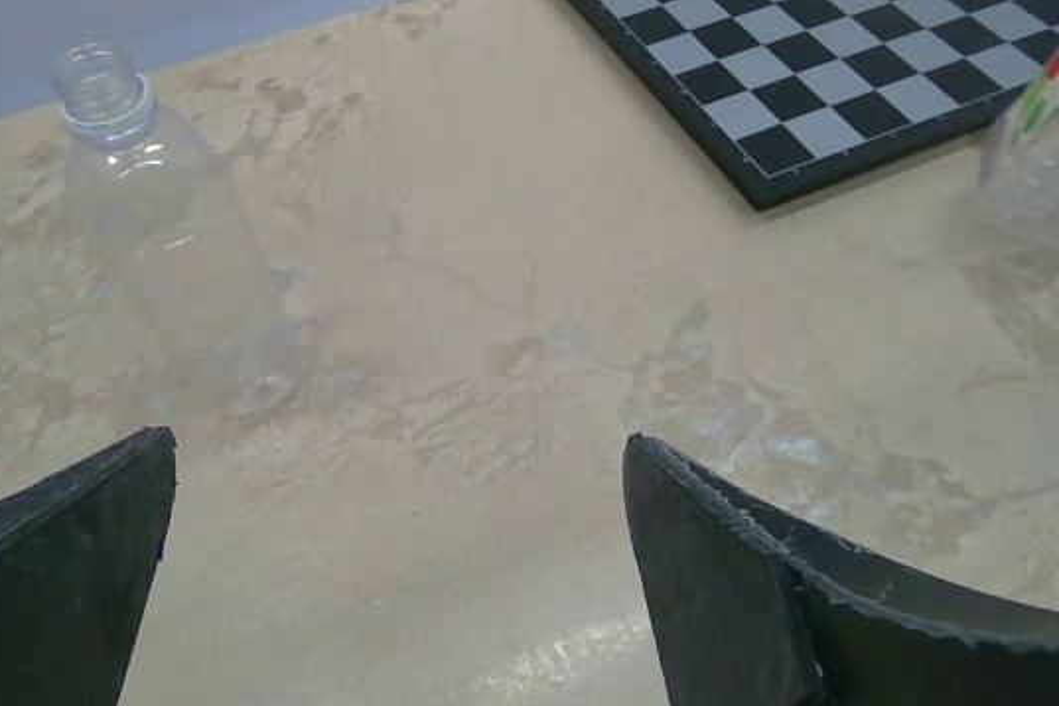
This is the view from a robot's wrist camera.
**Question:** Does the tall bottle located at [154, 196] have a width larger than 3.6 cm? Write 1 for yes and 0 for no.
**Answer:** 1

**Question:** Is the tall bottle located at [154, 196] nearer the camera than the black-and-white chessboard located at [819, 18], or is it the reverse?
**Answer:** The tall bottle.

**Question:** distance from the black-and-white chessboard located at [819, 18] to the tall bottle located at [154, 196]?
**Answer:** 47.7 cm.

